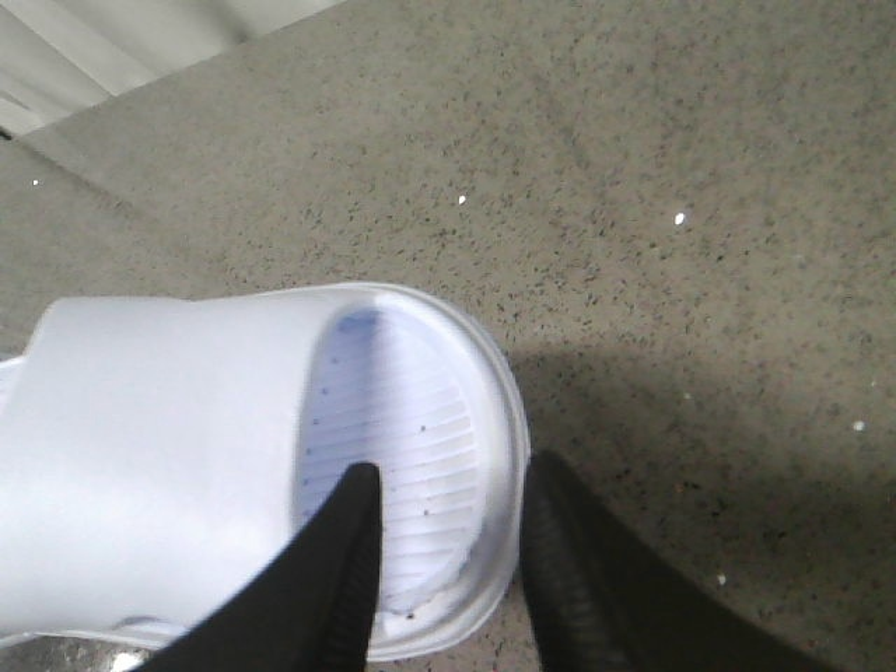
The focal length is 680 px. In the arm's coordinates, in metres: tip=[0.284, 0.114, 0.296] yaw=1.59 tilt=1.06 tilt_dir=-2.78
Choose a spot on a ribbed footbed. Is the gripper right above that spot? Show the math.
Ribbed footbed: at (387, 405)
Spot straight below the gripper: (716, 648)
Gap right in the picture ~ -0.040 m
Gap up in the picture ~ 0.046 m
Picture right, in the arm's axes = (cos(yaw), sin(yaw)) = (cos(1.59), sin(1.59)) = (-0.019, 1.000)
Picture up, in the arm's axes = (-sin(yaw), cos(yaw)) = (-1.000, -0.019)
Move = gap right * picture right + gap up * picture up = -0.040 * (-0.019, 1.000) + 0.046 * (-1.000, -0.019) = (-0.045, -0.041) m
Target = tip + move = (0.284, 0.114) + (-0.045, -0.041) = (0.239, 0.073) m
Distance to move = sqrt((-0.045)**2 + (-0.041)**2) = 0.061 m
Lined up (within 0.02 m)? 0.061 >= 0.02, so no
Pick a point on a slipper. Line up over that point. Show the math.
Slipper: at (178, 433)
Spot straight below the gripper: (716, 648)
Gap right in the picture ~ -0.075 m
Gap up in the picture ~ 0.033 m
Picture right, in the arm's axes = (cos(yaw), sin(yaw)) = (cos(1.59), sin(1.59)) = (-0.019, 1.000)
Picture up, in the arm's axes = (-sin(yaw), cos(yaw)) = (-1.000, -0.019)
Move = gap right * picture right + gap up * picture up = -0.075 * (-0.019, 1.000) + 0.033 * (-1.000, -0.019) = (-0.032, -0.076) m
Target = tip + move = (0.284, 0.114) + (-0.032, -0.076) = (0.252, 0.038) m
Distance to move = sqrt((-0.032)**2 + (-0.076)**2) = 0.082 m
Lined up already (within 0.02 m)? 0.082 >= 0.02, so no
